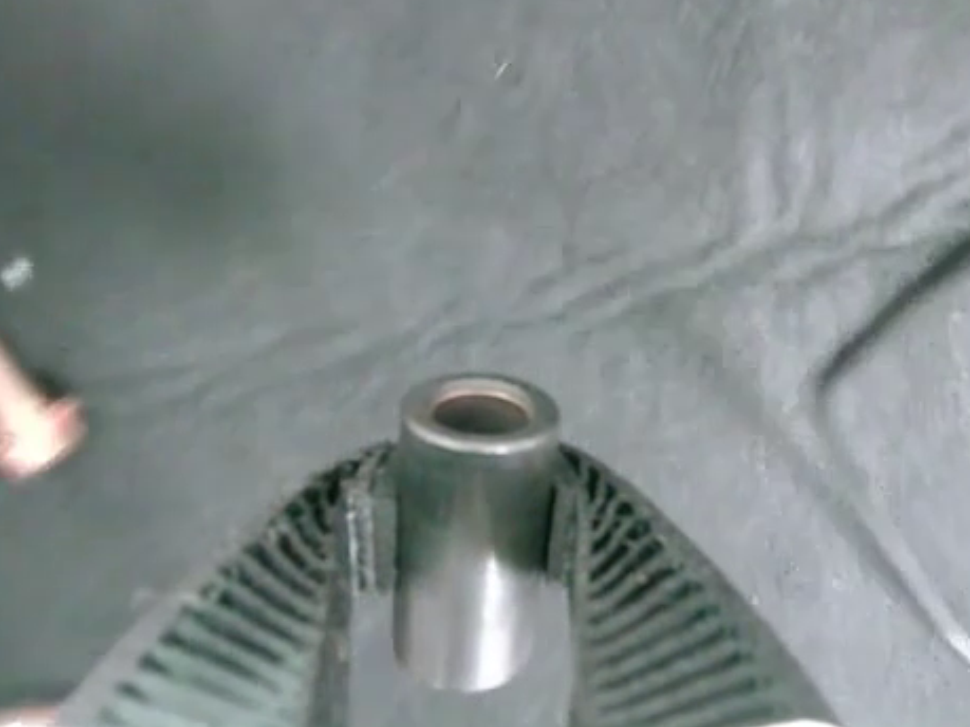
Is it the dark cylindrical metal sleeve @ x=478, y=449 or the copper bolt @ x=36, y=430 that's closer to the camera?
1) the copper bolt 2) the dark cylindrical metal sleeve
2) the dark cylindrical metal sleeve
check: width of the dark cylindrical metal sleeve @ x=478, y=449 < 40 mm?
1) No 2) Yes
2) Yes
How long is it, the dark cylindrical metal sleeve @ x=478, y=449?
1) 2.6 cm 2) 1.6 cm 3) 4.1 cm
3) 4.1 cm
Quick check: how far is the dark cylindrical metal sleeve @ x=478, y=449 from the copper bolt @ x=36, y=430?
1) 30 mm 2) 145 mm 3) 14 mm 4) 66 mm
2) 145 mm
